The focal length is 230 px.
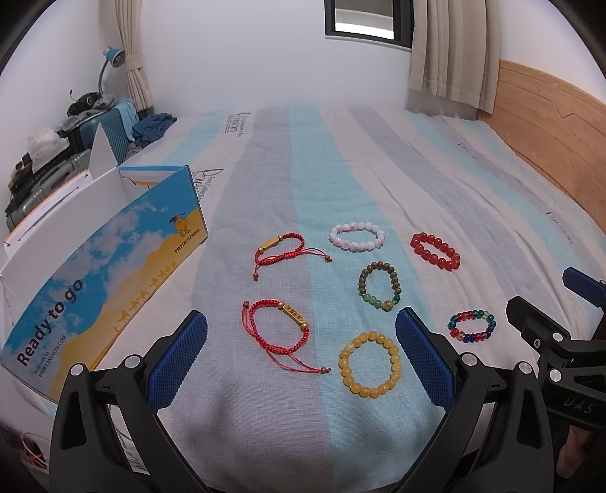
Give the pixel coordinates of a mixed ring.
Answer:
(471, 325)

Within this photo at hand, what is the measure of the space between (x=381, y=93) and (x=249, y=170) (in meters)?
0.99

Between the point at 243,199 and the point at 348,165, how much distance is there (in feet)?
0.96

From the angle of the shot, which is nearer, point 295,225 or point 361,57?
point 295,225

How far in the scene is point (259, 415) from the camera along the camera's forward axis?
162 millimetres

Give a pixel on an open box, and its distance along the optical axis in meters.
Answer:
(102, 266), 0.176 meters

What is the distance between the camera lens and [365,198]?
0.43 m

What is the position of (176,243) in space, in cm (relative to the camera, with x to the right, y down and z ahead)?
(-16.6, -0.8, 28.0)

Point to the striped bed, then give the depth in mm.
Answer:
[265,159], 594 mm

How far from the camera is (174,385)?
0.07 meters

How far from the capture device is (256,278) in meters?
0.28

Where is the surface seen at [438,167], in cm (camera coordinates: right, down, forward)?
(41.3, -24.5, 58.3)

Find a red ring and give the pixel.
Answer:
[435, 251]

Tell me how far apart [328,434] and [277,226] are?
0.29 metres

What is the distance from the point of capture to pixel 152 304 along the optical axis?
244mm

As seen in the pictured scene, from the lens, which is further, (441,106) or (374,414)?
(441,106)

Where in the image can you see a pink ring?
(356,236)

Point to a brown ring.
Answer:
[379,286]

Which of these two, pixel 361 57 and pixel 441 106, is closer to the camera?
pixel 361 57

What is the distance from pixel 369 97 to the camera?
1036 millimetres

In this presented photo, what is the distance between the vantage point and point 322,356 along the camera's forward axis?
0.687 ft

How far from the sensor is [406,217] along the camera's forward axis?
1.231 feet

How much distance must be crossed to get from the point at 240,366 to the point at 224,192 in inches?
14.24
